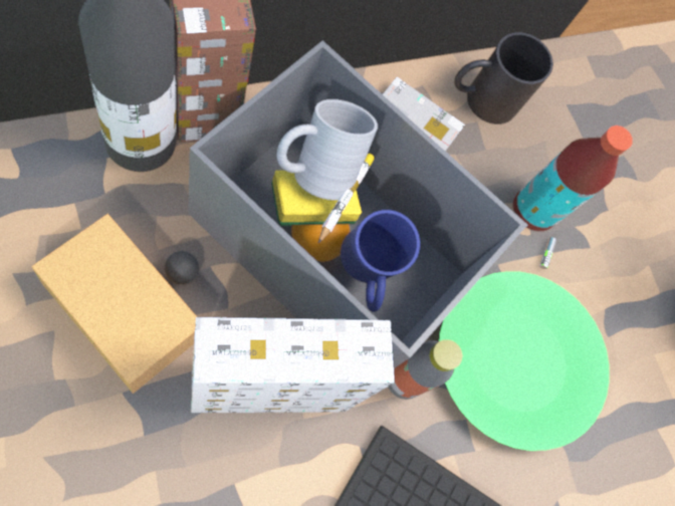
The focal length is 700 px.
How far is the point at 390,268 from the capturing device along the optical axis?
2.687 ft

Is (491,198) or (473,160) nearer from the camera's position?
(491,198)

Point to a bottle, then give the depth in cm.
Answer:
[571, 179], 82.6 cm

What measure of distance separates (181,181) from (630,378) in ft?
2.028

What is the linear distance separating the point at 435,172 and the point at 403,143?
4.9cm

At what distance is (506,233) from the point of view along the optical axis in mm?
776

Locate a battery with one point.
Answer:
[547, 253]

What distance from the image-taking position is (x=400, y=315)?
0.865m

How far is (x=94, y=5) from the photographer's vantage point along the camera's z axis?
625mm

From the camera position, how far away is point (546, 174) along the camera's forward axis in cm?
86.7

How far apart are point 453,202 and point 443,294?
5.32 inches

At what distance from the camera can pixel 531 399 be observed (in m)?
0.863

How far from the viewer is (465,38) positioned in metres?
1.564

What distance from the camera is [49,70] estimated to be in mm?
1235

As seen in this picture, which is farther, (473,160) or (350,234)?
(473,160)

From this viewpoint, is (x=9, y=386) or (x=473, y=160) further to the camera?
(x=473, y=160)

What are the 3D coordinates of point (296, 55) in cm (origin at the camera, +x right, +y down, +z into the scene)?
(-8.3, -40.1, 142.7)

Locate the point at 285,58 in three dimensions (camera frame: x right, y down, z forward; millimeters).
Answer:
(-105, -395, 1425)

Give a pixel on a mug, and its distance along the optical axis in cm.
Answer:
[501, 88], 92.4 cm

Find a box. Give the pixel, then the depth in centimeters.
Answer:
[288,364], 61.1 centimeters

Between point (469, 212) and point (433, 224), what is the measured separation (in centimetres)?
7.8
